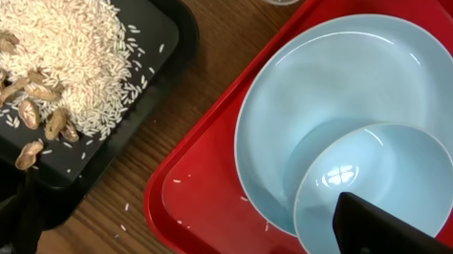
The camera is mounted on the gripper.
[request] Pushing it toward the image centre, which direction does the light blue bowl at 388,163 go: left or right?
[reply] Left.
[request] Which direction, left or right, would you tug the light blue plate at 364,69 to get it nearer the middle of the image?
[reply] Left.
